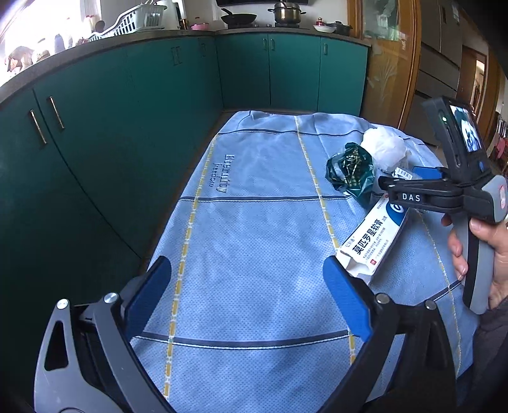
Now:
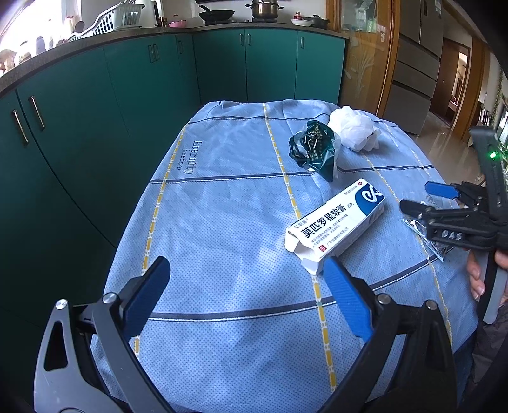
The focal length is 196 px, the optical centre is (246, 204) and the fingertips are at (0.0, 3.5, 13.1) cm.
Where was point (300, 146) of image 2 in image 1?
[338, 169]
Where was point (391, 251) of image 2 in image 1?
[416, 280]
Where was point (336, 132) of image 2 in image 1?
[373, 156]
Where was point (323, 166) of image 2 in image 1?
[361, 194]
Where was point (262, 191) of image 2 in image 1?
[299, 215]
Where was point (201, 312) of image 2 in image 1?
[237, 340]
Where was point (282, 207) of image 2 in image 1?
[319, 234]
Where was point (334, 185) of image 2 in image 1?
[368, 210]
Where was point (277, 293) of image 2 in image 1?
[313, 324]
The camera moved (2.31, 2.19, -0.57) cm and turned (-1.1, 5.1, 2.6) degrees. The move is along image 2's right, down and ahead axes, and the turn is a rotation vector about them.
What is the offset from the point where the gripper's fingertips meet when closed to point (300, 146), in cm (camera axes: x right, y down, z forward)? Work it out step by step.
Match in image 1: (338, 169)
Lens distortion: small
With the camera's turn undone = (338, 169) rotated by (1.1, -5.1, -2.6) degrees = (316, 163)
Shift in y = 163 − 146 = 17 px
Pixels from centre = 163 − 204 = -41 px
Depth = (focal length × move down − pixels from centre × move ahead) ÷ shift = (196 × 2.19 − (-41) × (-0.57)) ÷ 17 = (429.24 − 23.37) ÷ 17 = 405.87 ÷ 17 = 23.9 cm
Right of the camera ≈ 7.1 cm
Down from the camera ≈ -7.5 cm
Offset = (right, down, depth) − fingertips = (7.1, -7.5, 23.9) − (0.0, 3.5, 13.1) = (7.1, -11.0, 10.8) cm
Is that point where the fingertips would close? no
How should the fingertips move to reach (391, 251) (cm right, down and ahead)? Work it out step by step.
Match in image 1: (416, 280)
Lens distortion: too large to triangulate
Depth ≈ 16.4 cm
Right of the camera ≈ 15.7 cm
Down from the camera ≈ 5.1 cm
Offset = (right, down, depth) − fingertips = (15.7, 5.1, 16.4) − (0.0, 3.5, 13.1) = (15.7, 1.6, 3.3) cm
Is that point where the fingertips would close? no
